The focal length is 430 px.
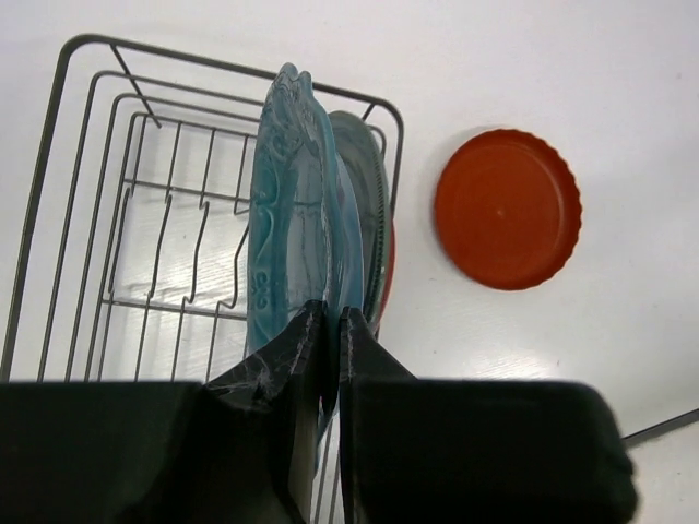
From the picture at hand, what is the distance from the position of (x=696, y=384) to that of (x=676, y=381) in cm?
2.9

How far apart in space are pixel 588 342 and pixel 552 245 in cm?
12.2

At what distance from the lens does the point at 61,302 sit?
0.385 metres

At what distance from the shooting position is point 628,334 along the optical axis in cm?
50.0

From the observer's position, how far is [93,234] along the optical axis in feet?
1.281

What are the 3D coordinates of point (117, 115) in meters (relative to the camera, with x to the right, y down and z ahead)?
(-0.216, -0.141, 0.396)

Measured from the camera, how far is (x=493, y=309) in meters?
0.467

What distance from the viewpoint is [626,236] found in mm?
502

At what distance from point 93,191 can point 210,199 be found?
0.341 feet

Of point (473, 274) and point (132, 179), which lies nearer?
point (132, 179)

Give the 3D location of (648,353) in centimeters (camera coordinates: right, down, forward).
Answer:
(35.5, 10.4, 50.5)

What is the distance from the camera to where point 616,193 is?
19.71 inches

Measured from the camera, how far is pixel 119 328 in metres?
0.394

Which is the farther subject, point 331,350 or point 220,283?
point 220,283

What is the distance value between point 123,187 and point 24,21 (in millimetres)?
169

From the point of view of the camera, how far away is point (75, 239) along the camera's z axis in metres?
0.388

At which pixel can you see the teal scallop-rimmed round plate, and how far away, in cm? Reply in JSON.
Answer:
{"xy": [289, 218], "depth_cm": 17.2}

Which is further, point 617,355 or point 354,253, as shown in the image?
point 617,355
